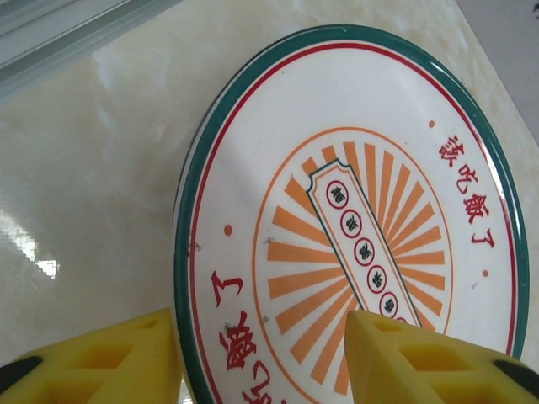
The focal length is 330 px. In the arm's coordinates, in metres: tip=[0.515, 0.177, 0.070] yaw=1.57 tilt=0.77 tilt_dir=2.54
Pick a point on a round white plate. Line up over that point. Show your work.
Round white plate: pixel (362, 194)
Going straight down, the gripper lands at: (207, 304)
Offset right in the picture ≈ 0.059 m
Offset up in the picture ≈ 0.047 m
Picture right, in the arm's axes = (cos(yaw), sin(yaw)) = (cos(1.57), sin(1.57)) = (0.001, 1.000)
Picture up, in the arm's axes = (-sin(yaw), cos(yaw)) = (-1.000, 0.001)
Move = offset right × picture right + offset up × picture up = 0.059 × (0.001, 1.000) + 0.047 × (-1.000, 0.001) = (-0.047, 0.059) m
New position = tip + move = (0.515, 0.177) + (-0.047, 0.059) = (0.468, 0.236) m
Length of the move = √((-0.047)² + 0.059²) = 0.075 m
Lined up before moving (within 0.02 m)? 0.075 ≥ 0.02, so no
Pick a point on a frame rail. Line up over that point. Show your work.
Frame rail: pixel (67, 34)
Going straight down, the gripper lands at: (207, 304)
Offset right in the picture ≈ -0.060 m
Offset up in the picture ≈ 0.104 m
Picture right, in the arm's axes = (cos(yaw), sin(yaw)) = (cos(1.57), sin(1.57)) = (0.001, 1.000)
Picture up, in the arm's axes = (-sin(yaw), cos(yaw)) = (-1.000, 0.001)
Move = offset right × picture right + offset up × picture up = -0.060 × (0.001, 1.000) + 0.104 × (-1.000, 0.001) = (-0.104, -0.060) m
New position = tip + move = (0.515, 0.177) + (-0.104, -0.060) = (0.411, 0.117) m
Length of the move = √((-0.104)² + (-0.060)²) = 0.120 m
Lined up before moving (within 0.02 m)? 0.120 ≥ 0.02, so no
